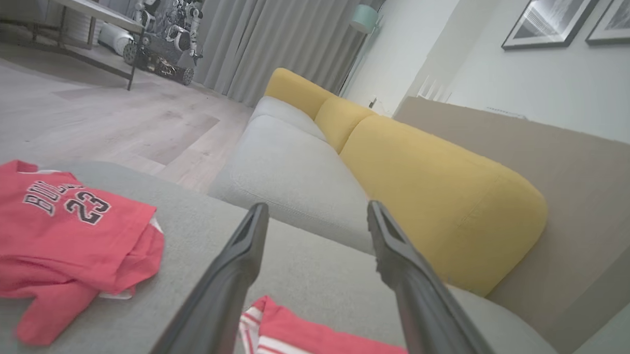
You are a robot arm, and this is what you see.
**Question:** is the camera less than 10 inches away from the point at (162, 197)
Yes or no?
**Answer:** no

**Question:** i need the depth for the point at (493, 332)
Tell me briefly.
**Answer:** Its depth is about 17.6 inches.

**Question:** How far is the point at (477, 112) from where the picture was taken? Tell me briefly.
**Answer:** That's 46.6 inches.

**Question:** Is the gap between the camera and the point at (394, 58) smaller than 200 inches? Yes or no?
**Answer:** yes

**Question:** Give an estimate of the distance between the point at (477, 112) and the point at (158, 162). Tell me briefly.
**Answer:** It comes to 59.2 inches.

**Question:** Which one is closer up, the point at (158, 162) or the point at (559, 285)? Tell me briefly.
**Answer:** That would be the point at (559, 285).

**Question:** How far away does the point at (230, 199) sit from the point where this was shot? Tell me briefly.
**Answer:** The point at (230, 199) sits about 23.6 inches away.

